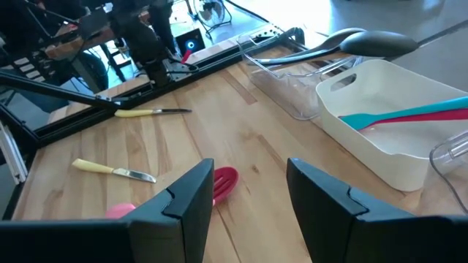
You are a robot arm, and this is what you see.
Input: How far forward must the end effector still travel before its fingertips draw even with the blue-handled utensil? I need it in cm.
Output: 27.0 cm
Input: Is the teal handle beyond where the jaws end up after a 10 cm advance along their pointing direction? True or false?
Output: true
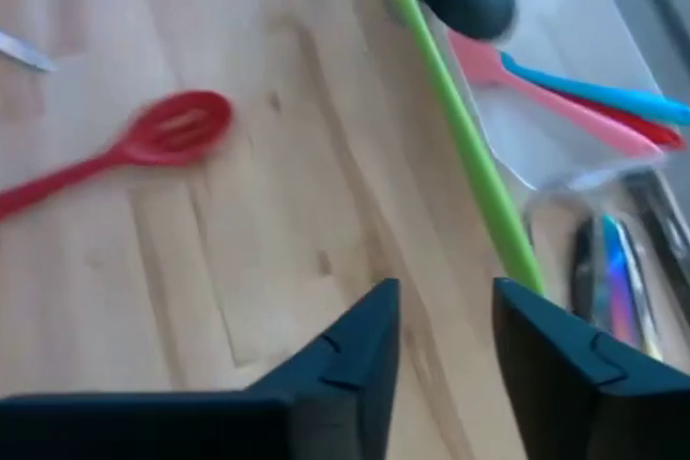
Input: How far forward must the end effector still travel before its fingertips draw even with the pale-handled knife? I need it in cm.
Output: 28.3 cm
